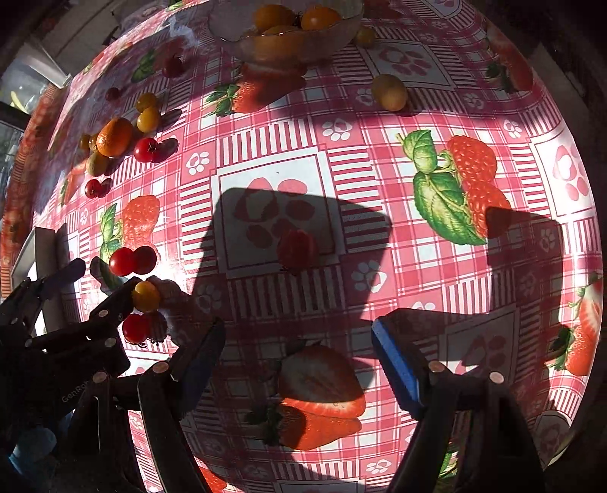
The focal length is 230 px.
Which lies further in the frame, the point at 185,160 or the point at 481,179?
the point at 185,160

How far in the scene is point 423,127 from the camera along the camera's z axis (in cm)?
12.5

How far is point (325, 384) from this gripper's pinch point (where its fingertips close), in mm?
43

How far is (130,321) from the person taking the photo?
13.2 cm

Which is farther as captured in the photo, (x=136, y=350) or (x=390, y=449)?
(x=136, y=350)

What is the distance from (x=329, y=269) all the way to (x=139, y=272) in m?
0.139

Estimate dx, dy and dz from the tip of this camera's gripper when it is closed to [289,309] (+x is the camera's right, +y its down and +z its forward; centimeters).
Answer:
(-0.6, -0.7, 0.3)

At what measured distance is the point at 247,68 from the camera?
147mm

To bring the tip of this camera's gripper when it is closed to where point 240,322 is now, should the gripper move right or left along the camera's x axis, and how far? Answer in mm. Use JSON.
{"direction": "left", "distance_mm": 36}

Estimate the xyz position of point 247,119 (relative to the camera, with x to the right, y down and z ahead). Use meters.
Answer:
(-0.036, -0.100, 0.143)

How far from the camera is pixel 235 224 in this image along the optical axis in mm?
139

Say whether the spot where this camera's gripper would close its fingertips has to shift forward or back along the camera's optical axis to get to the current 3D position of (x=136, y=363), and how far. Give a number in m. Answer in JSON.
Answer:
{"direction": "forward", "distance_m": 0.019}

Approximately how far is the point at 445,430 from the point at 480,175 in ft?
0.514

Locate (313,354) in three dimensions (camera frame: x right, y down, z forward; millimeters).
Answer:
(9, 56, 129)

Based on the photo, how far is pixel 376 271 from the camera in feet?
0.415

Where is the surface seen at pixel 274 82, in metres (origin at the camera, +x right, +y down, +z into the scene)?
(-0.018, -0.136, 0.142)

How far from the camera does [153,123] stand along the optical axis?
143 mm

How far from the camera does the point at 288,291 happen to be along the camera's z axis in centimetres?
13.3

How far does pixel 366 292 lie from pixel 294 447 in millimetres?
123

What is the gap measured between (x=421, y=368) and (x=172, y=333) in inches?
6.01

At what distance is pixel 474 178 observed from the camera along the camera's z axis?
0.119 m

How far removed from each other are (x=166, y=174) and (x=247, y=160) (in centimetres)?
6.8

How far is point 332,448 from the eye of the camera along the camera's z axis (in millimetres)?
123

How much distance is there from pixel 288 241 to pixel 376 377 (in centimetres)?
9.6
